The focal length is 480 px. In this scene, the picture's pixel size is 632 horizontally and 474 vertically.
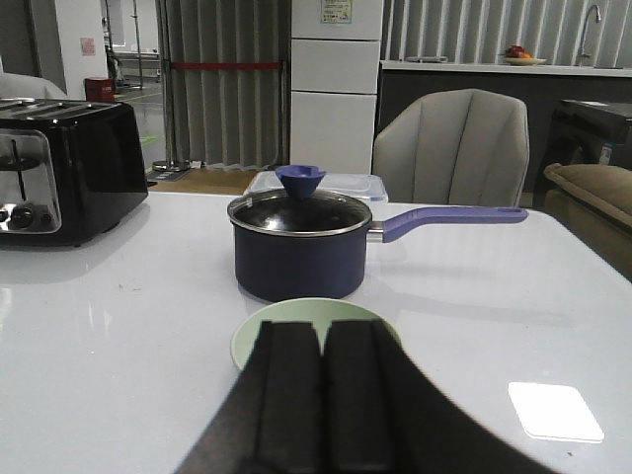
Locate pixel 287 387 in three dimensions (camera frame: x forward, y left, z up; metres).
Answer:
(0.083, 0.006, -0.028)

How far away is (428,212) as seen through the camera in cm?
62.6

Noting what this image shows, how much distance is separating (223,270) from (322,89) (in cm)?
217.3

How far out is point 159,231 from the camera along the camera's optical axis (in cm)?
79.8

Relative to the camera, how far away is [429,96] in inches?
57.89

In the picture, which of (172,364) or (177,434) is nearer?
(177,434)

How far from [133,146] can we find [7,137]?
0.724 ft

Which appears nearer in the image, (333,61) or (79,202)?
(79,202)

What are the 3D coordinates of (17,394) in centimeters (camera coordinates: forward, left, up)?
(41.8, 26.0, -14.4)

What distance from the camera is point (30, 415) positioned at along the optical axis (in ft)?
1.286

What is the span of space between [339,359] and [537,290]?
54.7 cm

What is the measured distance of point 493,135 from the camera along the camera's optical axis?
1334mm

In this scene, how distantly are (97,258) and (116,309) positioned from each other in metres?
0.170

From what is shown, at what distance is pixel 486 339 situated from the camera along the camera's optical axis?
0.483 metres

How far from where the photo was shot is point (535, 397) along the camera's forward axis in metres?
0.399

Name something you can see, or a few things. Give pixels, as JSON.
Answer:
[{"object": "green bowl", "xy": [313, 322]}]

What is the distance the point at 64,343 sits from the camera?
0.493 metres

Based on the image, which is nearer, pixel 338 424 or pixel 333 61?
pixel 338 424
